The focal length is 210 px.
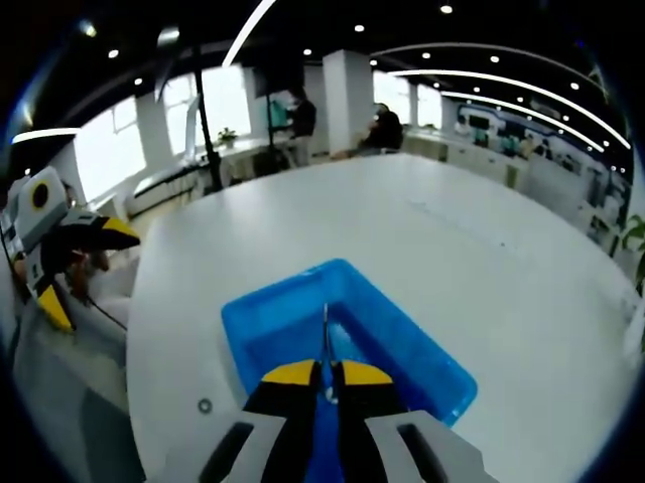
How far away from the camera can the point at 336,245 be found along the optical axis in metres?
0.32

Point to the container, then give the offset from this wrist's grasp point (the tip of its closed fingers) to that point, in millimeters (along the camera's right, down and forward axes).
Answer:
(248,337), offset (-78, 16, 58)

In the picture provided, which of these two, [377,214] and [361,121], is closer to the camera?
[377,214]

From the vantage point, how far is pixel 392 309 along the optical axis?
6.05 inches

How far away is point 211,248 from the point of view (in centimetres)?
33.8

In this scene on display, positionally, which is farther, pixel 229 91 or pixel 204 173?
pixel 229 91

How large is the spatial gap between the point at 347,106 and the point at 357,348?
367.3 centimetres

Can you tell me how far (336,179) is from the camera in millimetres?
596

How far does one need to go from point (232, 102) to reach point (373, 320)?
4.00 meters

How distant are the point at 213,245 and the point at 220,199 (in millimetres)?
269

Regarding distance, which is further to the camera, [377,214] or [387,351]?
[377,214]

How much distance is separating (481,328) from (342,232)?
25.1 cm

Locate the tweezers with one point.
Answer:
[326, 337]

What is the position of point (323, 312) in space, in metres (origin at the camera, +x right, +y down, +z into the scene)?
(-0.003, 0.058, 0.216)

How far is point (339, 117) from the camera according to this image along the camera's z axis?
3.06m

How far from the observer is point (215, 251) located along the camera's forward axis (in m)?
0.33

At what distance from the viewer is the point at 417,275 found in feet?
0.84

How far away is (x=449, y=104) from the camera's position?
3.75m

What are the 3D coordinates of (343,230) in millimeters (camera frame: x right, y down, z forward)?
(29, -42, 355)
